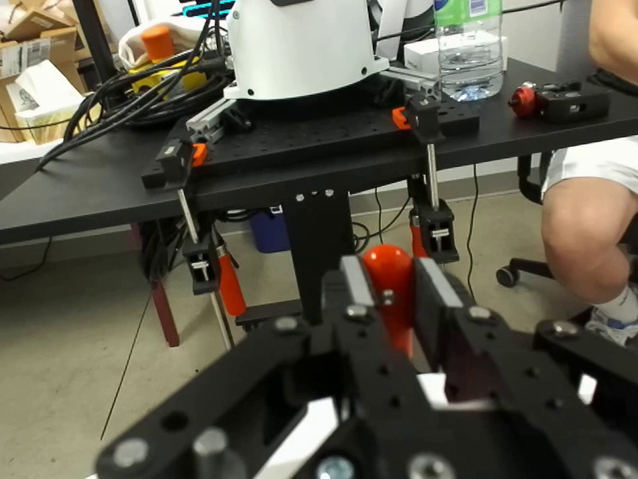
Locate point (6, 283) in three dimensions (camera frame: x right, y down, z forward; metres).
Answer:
(-1.347, 0.188, 2.041)

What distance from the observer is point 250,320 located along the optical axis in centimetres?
144.2

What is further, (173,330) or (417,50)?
(173,330)

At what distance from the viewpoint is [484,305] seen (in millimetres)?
1517

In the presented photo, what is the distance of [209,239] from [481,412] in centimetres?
33.0

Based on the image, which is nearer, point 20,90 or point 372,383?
point 372,383

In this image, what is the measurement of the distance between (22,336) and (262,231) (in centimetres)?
92.3

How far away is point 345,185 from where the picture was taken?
406mm

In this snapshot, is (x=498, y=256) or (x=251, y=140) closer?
(x=251, y=140)

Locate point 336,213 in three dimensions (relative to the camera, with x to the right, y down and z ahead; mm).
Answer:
(18, -27, 508)

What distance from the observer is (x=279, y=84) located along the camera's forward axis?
481 millimetres

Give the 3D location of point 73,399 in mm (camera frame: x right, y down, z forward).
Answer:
(-704, 459, 1366)

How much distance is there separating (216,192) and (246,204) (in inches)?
1.06

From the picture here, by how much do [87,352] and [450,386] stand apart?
1.645 m

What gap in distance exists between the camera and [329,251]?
53.2 cm

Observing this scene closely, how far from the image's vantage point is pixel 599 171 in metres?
0.911

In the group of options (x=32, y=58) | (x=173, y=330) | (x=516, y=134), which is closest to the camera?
(x=516, y=134)

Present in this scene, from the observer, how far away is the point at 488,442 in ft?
0.299

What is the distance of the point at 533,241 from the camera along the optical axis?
5.784 feet

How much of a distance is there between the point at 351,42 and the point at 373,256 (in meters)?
0.377

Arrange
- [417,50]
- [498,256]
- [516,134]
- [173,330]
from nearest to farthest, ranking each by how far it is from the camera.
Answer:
1. [516,134]
2. [417,50]
3. [173,330]
4. [498,256]

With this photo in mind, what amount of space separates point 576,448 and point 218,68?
55.9cm

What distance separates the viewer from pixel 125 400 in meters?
1.328
